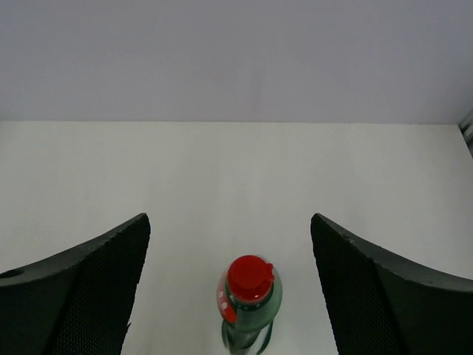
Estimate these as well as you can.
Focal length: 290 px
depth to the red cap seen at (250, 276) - 7.1in
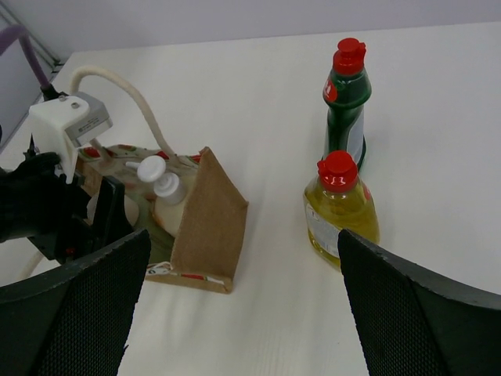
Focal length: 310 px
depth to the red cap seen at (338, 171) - 9.0in
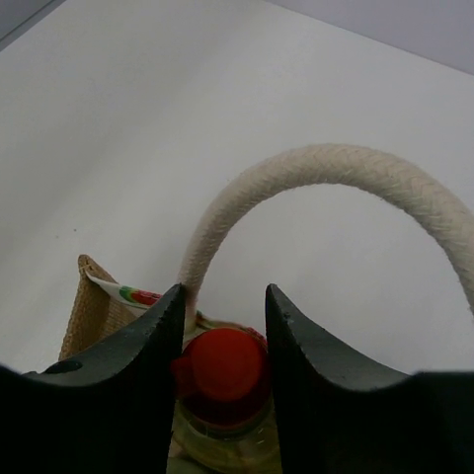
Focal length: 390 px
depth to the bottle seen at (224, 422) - 4.2in
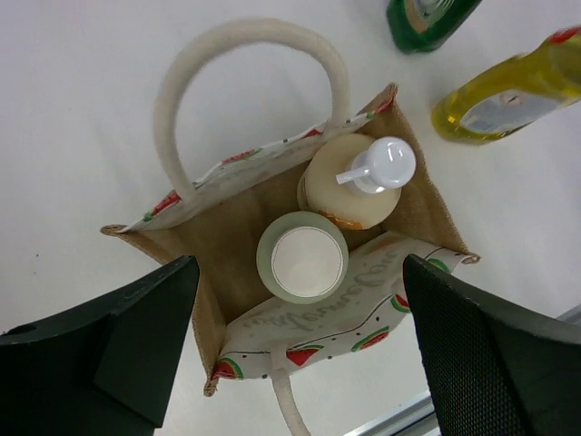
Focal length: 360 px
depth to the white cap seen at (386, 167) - 8.1in
